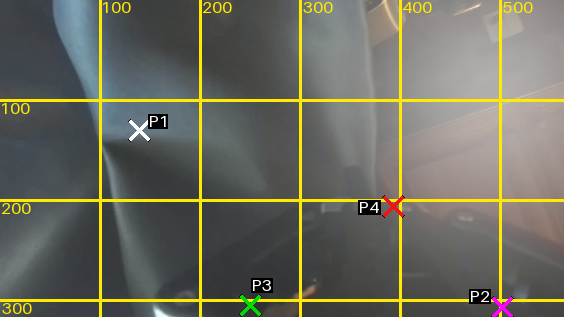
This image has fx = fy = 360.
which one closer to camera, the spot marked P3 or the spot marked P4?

That's the spot marked P3.

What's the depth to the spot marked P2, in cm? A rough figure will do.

About 7 cm from the camera.

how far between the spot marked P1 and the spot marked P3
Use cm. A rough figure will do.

It comes to 12 cm.

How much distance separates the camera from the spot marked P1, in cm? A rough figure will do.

Roughly 18 cm from the viewpoint.

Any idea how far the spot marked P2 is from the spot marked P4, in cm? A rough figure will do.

I get 6 cm.

